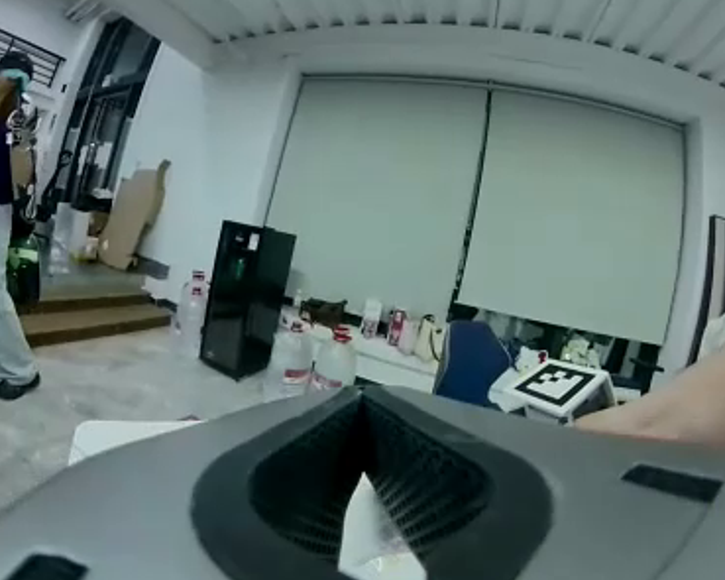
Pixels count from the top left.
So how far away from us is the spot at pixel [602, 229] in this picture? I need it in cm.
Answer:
Along the camera's viewing axis, the spot at pixel [602, 229] is 194.6 centimetres out.
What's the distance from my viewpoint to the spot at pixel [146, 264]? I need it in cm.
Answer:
Measured from the camera, the spot at pixel [146, 264] is 295.6 centimetres away.
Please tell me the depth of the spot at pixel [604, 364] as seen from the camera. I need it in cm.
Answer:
The camera sees the spot at pixel [604, 364] at a depth of 210.6 centimetres.
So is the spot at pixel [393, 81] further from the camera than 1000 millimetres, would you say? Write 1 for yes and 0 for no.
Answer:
1
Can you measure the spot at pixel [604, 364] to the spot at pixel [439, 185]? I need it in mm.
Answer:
The Euclidean distance from the spot at pixel [604, 364] to the spot at pixel [439, 185] measures 2060 millimetres.
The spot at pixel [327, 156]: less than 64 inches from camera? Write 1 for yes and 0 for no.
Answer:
0
